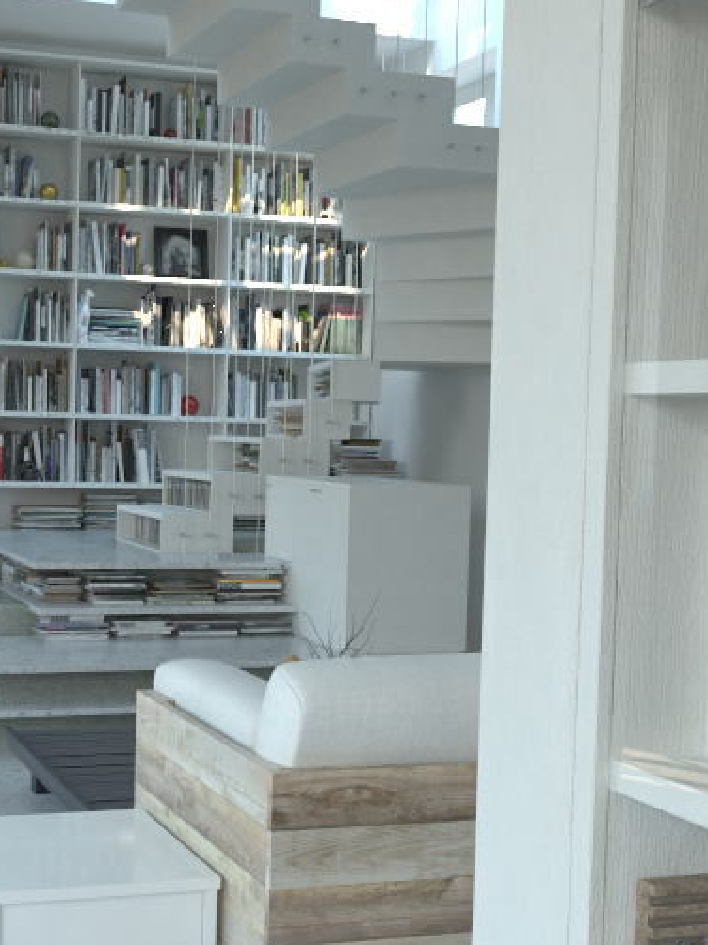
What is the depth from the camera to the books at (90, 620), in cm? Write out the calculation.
Opposite edges: (44, 621), (102, 621)
Real size across the line of sight: about 24.0 cm
Size in the image = 102 - 44 = 58 px
Focal length: about 1670 px
Depth = focal length * real size / size in the image = 1670 * 24.0 / 58 = 691.0 cm
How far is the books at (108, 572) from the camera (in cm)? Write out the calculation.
Opposite edges: (79, 572), (145, 572)
Real size across the line of sight: about 27.7 cm
Size in the image = 145 - 79 = 66 px
Depth = focal length * real size / size in the image = 1670 * 27.7 / 66 = 700.9 cm
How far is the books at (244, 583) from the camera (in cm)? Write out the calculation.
Opposite edges: (214, 584), (283, 584)
Real size across the line of sight: about 29.7 cm
Size in the image = 283 - 214 = 69 px
Depth = focal length * real size / size in the image = 1670 * 29.7 / 69 = 718.8 cm
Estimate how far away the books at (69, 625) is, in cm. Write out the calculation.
Opposite edges: (31, 626), (108, 625)
Real size across the line of sight: about 31.3 cm
Size in the image = sqrt((108 - 31)^2 + (626 - 625)^2) = 77 px
Depth = focal length * real size / size in the image = 1670 * 31.3 / 77 = 678.8 cm
